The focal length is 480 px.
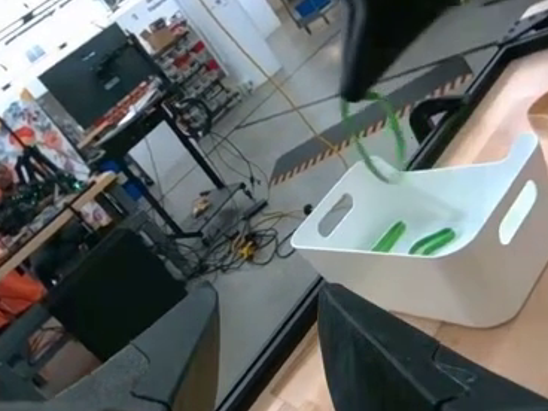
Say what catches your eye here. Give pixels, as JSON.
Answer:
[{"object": "green rubber band", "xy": [380, 128]}]

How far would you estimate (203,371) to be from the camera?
0.076 meters

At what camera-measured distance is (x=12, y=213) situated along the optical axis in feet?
8.395

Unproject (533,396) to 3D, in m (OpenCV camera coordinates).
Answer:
(0.033, 0.024, 0.063)

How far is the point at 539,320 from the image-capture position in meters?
0.344

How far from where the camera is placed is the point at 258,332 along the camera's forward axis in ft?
6.933

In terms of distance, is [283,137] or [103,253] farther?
[283,137]

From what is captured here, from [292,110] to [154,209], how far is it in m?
1.767

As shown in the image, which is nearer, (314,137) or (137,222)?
(137,222)

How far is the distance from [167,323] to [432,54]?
12.419 ft

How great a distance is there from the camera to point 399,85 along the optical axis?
11.413 feet

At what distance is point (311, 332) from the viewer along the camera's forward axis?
475 millimetres

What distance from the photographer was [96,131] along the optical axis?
10.198ft

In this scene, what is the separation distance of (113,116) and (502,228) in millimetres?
3111

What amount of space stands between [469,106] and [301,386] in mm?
421

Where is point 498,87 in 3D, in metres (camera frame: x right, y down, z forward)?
(0.285, -0.152, 0.653)

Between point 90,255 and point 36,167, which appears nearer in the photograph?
point 90,255

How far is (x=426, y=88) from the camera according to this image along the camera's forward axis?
3124 mm
